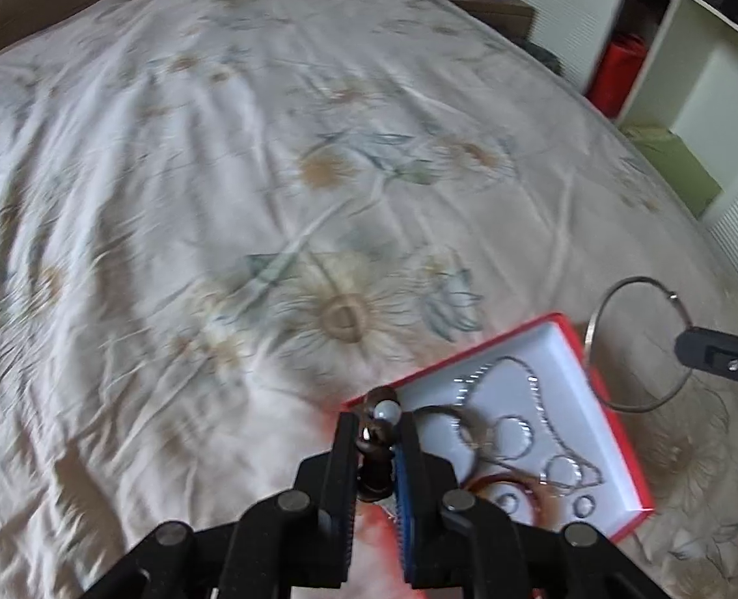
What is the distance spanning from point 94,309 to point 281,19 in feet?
2.591

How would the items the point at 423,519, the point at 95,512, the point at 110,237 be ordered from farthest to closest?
1. the point at 110,237
2. the point at 95,512
3. the point at 423,519

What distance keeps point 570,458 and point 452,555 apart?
0.304 meters

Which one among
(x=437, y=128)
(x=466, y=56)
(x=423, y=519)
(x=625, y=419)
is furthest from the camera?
(x=466, y=56)

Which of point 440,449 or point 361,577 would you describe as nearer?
point 361,577

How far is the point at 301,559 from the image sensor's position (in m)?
0.062

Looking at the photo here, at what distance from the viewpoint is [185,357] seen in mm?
337

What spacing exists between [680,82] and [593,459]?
171.6cm

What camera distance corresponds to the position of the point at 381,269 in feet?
1.274

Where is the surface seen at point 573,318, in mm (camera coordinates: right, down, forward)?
(209, 17, 371)

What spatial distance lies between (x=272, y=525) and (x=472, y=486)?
0.884 feet

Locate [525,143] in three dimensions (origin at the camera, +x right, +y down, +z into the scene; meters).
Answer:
(0.224, -0.228, 0.516)

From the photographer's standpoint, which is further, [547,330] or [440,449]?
[547,330]

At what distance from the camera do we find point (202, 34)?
2.262 ft

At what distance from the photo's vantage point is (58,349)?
1.008 feet

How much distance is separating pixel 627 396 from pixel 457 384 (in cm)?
18.6

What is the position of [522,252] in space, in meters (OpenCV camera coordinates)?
(0.164, -0.051, 0.405)

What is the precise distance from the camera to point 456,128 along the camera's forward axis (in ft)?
1.723

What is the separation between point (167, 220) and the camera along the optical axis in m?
0.414

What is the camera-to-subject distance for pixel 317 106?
0.539m

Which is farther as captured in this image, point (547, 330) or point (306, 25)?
point (306, 25)

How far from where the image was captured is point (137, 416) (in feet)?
0.987

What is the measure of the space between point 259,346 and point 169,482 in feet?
0.474
